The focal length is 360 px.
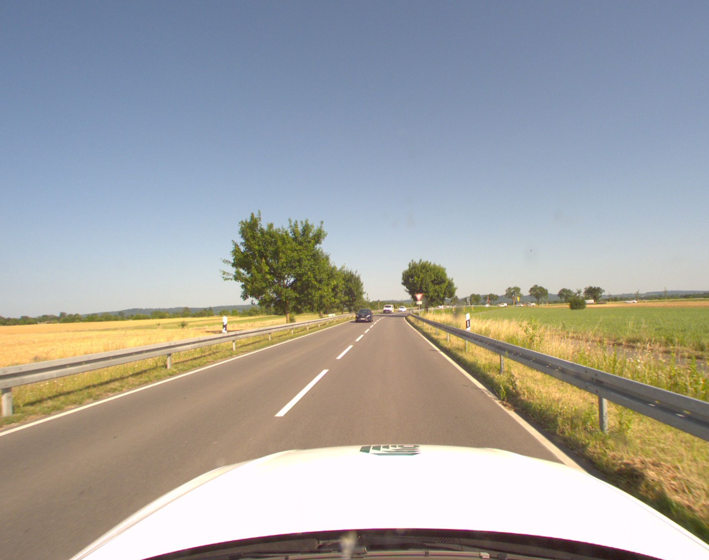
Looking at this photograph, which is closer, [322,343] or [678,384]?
[678,384]

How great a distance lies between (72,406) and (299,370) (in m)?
4.18

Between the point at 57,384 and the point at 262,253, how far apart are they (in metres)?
22.7

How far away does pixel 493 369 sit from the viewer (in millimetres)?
8183

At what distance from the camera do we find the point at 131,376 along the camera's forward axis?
873 centimetres

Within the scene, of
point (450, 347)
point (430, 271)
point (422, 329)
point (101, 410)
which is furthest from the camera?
point (430, 271)

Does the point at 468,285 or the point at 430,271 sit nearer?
the point at 468,285

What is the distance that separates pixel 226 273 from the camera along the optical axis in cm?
3022

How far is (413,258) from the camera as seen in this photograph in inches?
2324

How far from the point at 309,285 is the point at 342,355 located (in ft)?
66.3

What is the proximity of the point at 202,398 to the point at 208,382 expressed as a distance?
173 cm

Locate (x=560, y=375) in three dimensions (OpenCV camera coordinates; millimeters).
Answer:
(2986, 1355, 4959)

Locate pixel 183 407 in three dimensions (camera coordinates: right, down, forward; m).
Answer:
(-2.67, 1.98, 5.85)

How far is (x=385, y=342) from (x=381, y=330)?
7.67 metres

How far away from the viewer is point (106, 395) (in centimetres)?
708

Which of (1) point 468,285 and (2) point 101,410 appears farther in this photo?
(1) point 468,285

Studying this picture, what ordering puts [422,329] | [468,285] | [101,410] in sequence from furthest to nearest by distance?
[422,329] → [468,285] → [101,410]

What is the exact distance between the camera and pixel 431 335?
18542 mm

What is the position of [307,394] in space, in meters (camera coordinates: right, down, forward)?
(-0.83, 2.01, 6.45)

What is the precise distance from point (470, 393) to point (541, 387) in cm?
139

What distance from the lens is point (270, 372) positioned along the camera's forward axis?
8868 millimetres

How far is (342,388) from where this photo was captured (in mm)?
6826

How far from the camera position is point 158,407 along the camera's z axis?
589 centimetres
